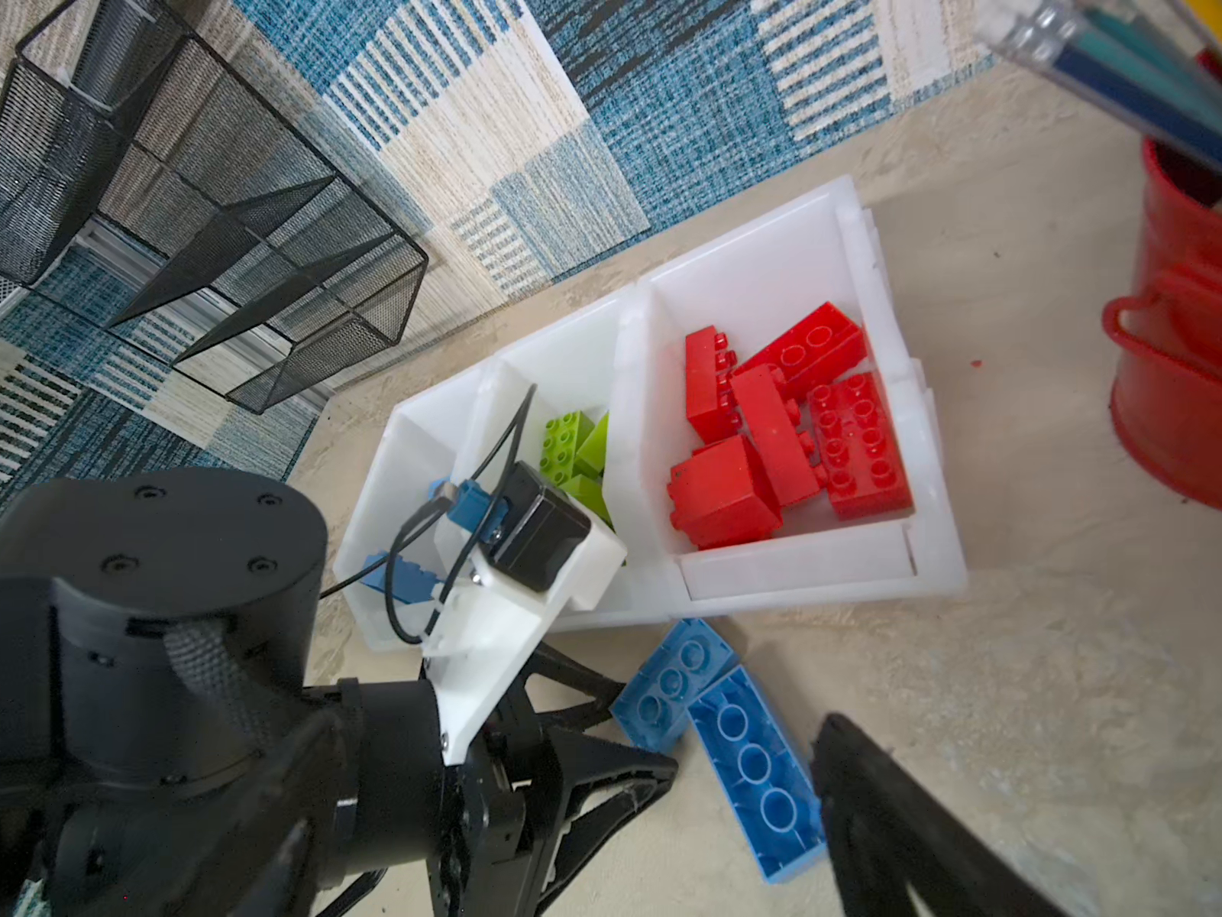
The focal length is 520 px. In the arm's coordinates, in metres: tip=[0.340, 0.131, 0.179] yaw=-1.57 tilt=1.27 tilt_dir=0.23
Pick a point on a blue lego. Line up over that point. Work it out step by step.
Blue lego: at (758, 766)
Going straight down, the gripper lands at: (829, 848)
Error right in the picture ≈ -0.015 m
Error up in the picture ≈ 0.024 m
Picture right, in the arm's axes = (cos(yaw), sin(yaw)) = (cos(-1.57), sin(-1.57)) = (0.001, -1.000)
Picture up, in the arm's axes = (-sin(yaw), cos(yaw)) = (1.000, 0.001)
Move = error right × picture right + error up × picture up = -0.015 × (0.001, -1.000) + 0.024 × (1.000, 0.001) = (0.024, 0.015) m
New position = tip + move = (0.340, 0.131) + (0.024, 0.015) = (0.364, 0.146) m
Length of the move = √(0.024² + 0.015²) = 0.028 m
Lined up before moving (within 0.02 m)? 0.028 ≥ 0.02, so no
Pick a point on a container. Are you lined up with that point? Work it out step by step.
Container: at (1180, 425)
Going straight down, the gripper lands at: (829, 848)
Error right in the picture ≈ 0.150 m
Error up in the picture ≈ 0.090 m
Picture right, in the arm's axes = (cos(yaw), sin(yaw)) = (cos(-1.57), sin(-1.57)) = (0.001, -1.000)
Picture up, in the arm's axes = (-sin(yaw), cos(yaw)) = (1.000, 0.001)
Move = error right × picture right + error up × picture up = 0.150 × (0.001, -1.000) + 0.090 × (1.000, 0.001) = (0.090, -0.150) m
New position = tip + move = (0.340, 0.131) + (0.090, -0.150) = (0.430, -0.019) m
Length of the move = √(0.090² + (-0.150)²) = 0.175 m
Lined up (within 0.02 m)? 0.175 ≥ 0.02, so no
